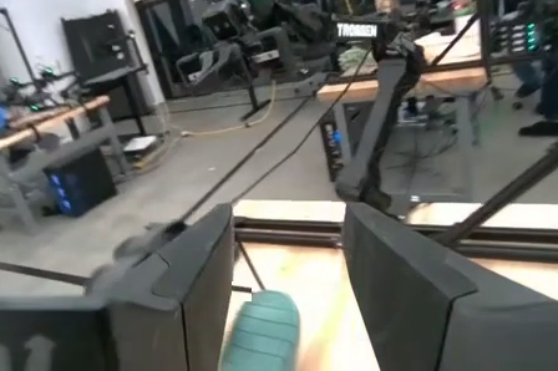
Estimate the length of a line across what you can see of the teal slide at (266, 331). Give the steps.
Physical size ~ 10.4 cm
Endpoints: (232, 331), (299, 331)
Apparent size = 299 - 232 = 67 px
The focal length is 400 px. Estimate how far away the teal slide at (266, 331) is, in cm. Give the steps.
Distance from the camera = focal length * physical size / apparent size = 400 * 10.4 / 67 = 62.1 cm
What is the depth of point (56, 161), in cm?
345.3
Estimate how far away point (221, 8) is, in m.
0.547
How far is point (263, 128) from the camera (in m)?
4.498
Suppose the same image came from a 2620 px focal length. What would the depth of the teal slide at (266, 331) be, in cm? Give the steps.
Distance from the camera = focal length * physical size / apparent size = 2620 * 10.4 / 67 = 406.7 cm
